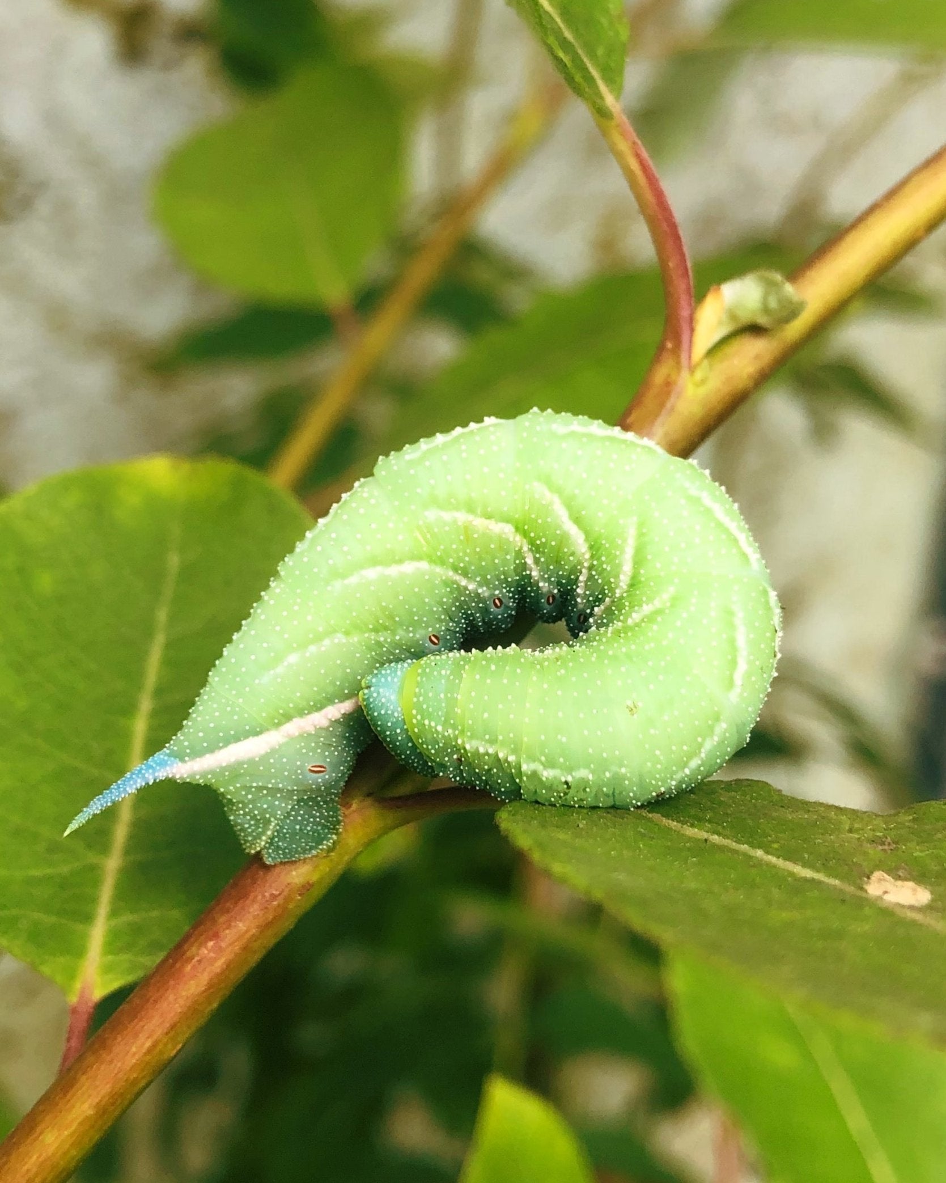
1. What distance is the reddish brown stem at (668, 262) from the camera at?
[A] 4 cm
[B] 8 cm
B
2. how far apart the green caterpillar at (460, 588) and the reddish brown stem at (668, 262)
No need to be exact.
3 cm
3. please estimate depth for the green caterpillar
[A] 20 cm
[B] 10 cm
B
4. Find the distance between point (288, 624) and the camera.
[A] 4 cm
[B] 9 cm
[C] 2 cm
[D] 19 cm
B
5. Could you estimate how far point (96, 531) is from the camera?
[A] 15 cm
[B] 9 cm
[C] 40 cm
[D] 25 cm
B
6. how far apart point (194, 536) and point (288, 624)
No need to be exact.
1 cm
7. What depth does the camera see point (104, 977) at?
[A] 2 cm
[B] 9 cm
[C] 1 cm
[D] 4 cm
B
